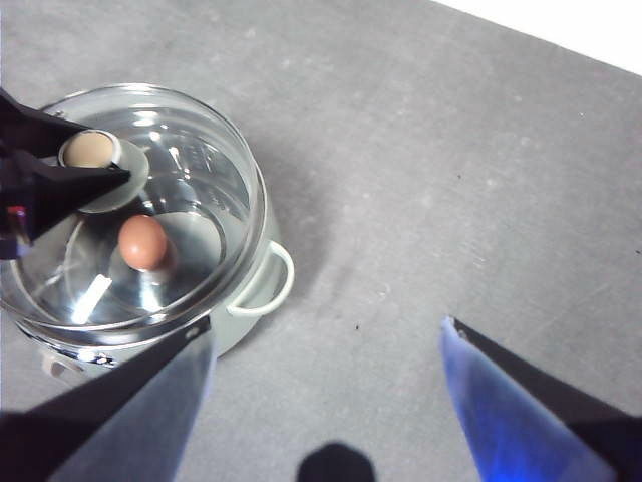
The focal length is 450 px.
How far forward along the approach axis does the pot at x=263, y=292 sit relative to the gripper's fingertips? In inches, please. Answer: Around 9.5 inches
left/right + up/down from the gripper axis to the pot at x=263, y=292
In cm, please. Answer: Left 5.8 centimetres, down 11.7 centimetres
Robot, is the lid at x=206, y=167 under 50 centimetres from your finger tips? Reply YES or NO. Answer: YES
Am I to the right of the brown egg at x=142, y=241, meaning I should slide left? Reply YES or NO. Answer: YES
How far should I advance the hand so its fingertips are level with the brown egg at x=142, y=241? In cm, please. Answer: Around 28.3 centimetres
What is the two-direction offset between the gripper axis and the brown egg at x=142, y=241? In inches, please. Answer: Left 6.9 inches, down 3.3 inches
